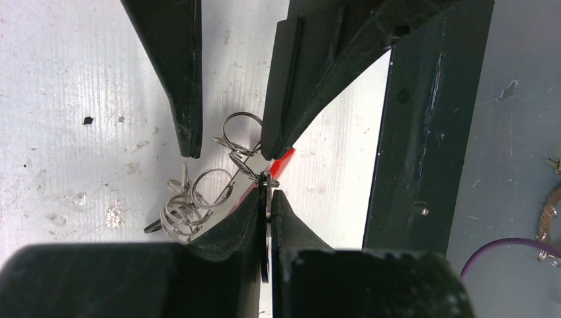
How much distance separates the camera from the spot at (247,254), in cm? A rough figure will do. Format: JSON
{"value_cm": 8}
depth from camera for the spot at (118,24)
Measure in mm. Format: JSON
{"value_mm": 178}
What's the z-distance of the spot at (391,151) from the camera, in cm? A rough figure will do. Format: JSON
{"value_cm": 29}
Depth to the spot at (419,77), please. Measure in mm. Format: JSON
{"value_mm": 286}
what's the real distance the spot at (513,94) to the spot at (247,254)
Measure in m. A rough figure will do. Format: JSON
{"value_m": 0.43}
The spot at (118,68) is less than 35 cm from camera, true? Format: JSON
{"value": true}
